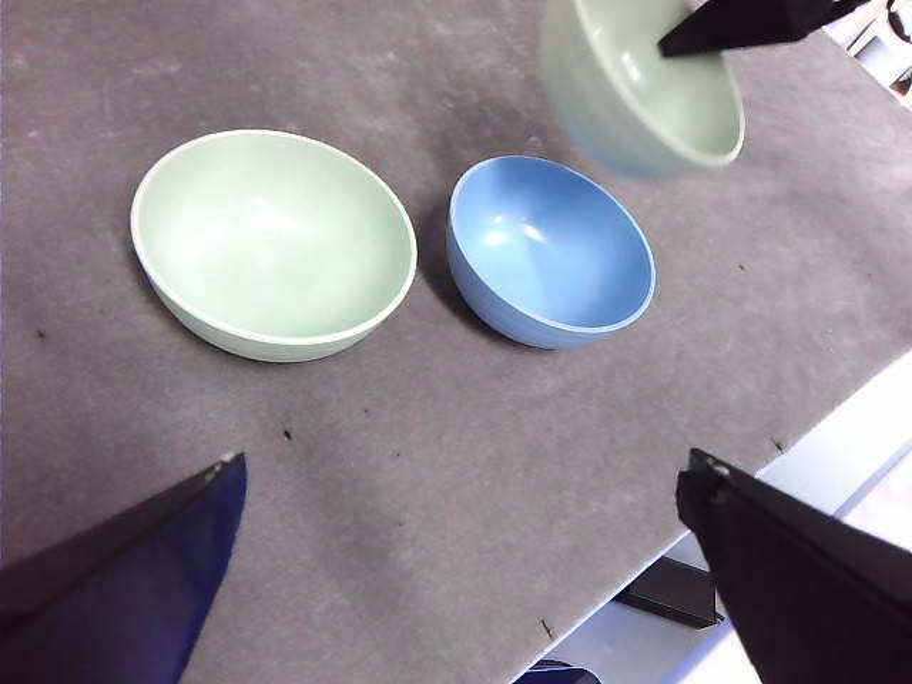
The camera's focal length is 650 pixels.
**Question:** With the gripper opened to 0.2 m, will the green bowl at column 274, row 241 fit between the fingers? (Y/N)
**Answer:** Y.

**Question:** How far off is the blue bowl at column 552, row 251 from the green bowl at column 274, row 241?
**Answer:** 0.188 m.

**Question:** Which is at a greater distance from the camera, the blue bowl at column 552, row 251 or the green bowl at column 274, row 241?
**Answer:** The blue bowl.

